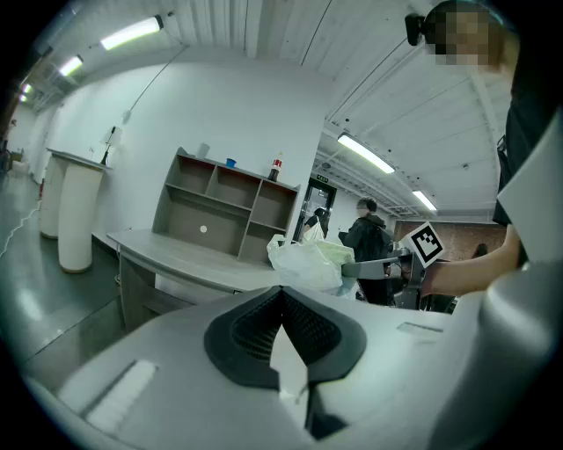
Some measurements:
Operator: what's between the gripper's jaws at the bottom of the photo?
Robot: a thin white object
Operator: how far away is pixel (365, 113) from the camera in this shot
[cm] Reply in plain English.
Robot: It's roughly 143.3 cm from the lens.
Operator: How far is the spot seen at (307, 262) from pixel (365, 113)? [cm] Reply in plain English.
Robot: About 241.0 cm apart.
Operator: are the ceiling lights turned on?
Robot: yes, the long ceiling lights are lit.
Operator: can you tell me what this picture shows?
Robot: it's a wide fisheye view from a gripper in a white-walled room, with a desk and shelf unit, a pale plastic bag, and a few people around.
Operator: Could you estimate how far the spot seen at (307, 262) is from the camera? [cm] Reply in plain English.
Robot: Around 18.1 cm.
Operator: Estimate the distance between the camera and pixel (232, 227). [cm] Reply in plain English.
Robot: 91.9 cm or so.
